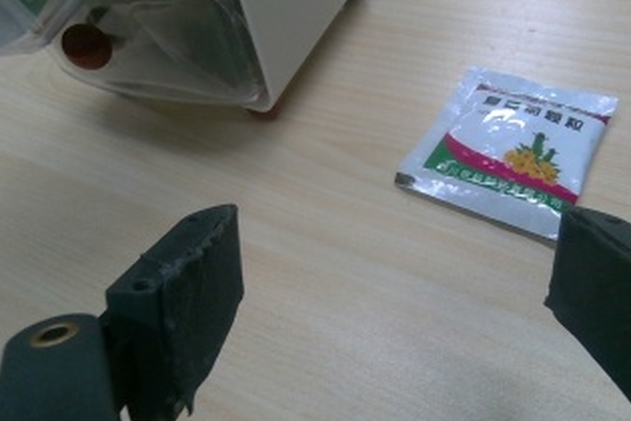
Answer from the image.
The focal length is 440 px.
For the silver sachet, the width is 2.6 inches.
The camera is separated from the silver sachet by 7.1 inches.
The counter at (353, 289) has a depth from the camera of 6.2 inches.
